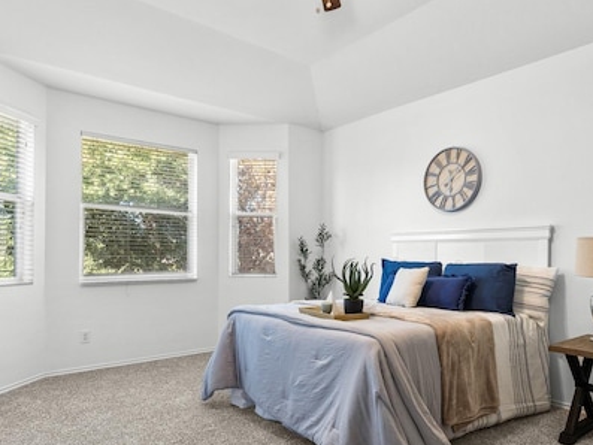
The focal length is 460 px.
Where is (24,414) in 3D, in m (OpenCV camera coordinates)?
(-1.91, 1.36, 3.35)

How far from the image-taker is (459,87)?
418cm

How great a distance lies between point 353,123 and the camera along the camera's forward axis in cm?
540

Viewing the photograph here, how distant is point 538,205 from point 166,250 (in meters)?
3.76

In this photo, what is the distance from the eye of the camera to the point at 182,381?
4.12 meters

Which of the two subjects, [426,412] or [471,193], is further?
[471,193]

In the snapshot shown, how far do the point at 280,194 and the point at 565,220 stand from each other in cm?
311

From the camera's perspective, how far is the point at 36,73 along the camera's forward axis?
4220 millimetres

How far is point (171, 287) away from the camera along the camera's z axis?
518 cm

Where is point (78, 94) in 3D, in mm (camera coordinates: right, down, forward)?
(-2067, -1205, 4748)

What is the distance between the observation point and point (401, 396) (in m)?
2.27

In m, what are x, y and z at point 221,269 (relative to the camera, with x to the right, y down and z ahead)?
(-0.86, 0.56, 5.49)

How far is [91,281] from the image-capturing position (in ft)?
15.4

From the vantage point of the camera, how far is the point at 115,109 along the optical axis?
16.3 ft

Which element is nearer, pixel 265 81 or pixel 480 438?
pixel 480 438

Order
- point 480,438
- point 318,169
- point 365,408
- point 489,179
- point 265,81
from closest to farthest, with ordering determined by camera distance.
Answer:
1. point 365,408
2. point 480,438
3. point 489,179
4. point 265,81
5. point 318,169

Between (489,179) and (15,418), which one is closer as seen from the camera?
(15,418)

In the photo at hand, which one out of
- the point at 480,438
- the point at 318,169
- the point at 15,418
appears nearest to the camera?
the point at 480,438

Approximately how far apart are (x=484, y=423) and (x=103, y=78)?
13.4 ft

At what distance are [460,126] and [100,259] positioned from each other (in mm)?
3719

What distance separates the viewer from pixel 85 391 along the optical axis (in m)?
3.87

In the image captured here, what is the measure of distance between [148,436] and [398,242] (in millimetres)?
2868

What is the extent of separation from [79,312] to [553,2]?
4753 millimetres
